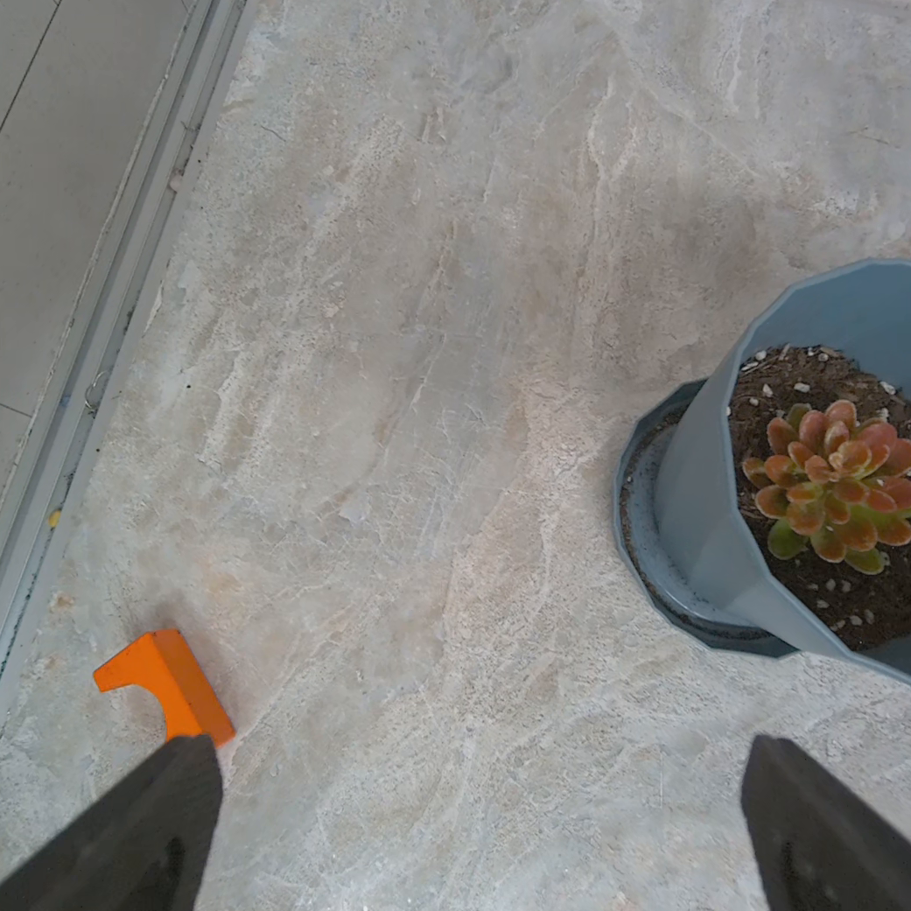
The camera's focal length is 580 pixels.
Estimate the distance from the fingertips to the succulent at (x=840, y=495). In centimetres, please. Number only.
19.1
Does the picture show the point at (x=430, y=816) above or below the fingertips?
below
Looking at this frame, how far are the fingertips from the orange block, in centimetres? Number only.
22.9
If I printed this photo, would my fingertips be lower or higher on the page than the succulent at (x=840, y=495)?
lower
